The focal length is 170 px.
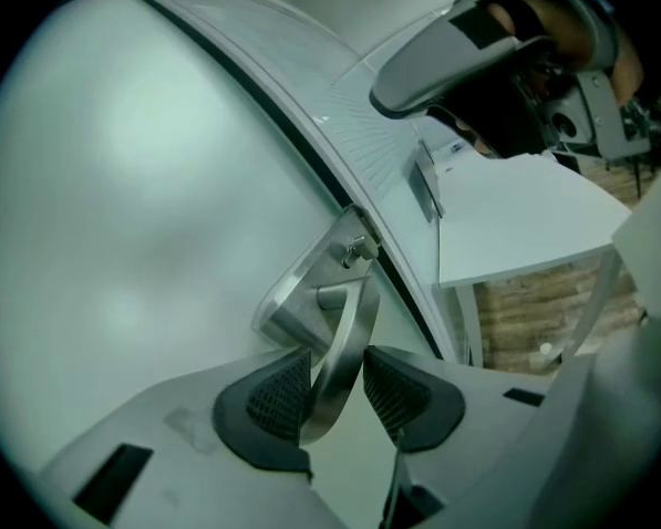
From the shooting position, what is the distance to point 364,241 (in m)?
0.18

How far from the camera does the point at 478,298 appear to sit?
3.007ft

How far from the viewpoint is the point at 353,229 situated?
0.20 m

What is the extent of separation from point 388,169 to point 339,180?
33.5 centimetres

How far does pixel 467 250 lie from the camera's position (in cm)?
41.3

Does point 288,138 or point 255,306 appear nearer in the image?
point 255,306

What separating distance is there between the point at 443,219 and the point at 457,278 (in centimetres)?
32.6

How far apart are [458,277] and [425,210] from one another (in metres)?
0.32

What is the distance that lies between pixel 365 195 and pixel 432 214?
0.57m

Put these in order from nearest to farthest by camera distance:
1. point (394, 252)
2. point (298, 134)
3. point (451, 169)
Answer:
point (298, 134), point (394, 252), point (451, 169)

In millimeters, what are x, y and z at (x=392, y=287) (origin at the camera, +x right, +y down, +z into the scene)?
(110, 40, 284)

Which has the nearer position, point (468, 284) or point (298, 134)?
point (298, 134)

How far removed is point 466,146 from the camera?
1094 millimetres

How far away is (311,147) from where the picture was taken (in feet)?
0.60

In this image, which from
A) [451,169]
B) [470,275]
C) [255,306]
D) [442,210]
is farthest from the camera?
[451,169]

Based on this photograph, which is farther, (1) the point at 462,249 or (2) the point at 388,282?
(1) the point at 462,249

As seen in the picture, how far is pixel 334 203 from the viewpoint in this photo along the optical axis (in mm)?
217

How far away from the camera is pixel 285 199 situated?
16.7cm

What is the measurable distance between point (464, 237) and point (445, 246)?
0.07 meters

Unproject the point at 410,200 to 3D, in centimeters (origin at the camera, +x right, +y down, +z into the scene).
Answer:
(25.6, -20.6, 49.1)

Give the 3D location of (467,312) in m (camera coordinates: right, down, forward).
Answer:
(0.440, 0.154, 0.437)

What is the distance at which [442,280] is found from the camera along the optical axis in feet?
1.34

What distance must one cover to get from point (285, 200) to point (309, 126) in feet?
0.35
